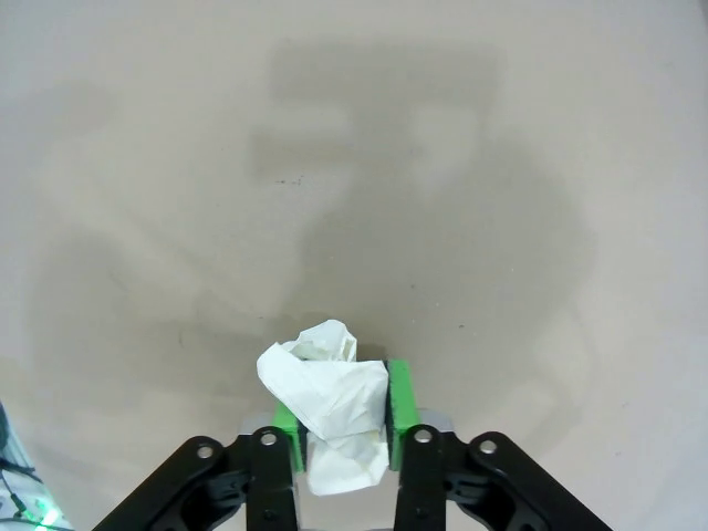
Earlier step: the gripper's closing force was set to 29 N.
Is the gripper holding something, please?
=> Yes, it is.
how far is pixel (688, 270) from the paper located at (315, 377) in real life
(in inches)
=> 7.0 inches.
how far away is pixel (272, 28) from pixel (580, 104)
(in inches)
=> 4.6 inches.
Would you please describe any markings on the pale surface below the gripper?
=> It has a few small dark specks scattered across it, along with soft shadows.
Range to pixel (580, 104), in inches?
=> 5.0 inches.
Please report the distance between the lens and the paper located at (315, 377). (in inches)
=> 4.6 inches.
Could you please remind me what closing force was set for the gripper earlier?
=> The gripper's closing force was set to 29 N.
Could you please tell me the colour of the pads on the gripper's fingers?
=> Bright green
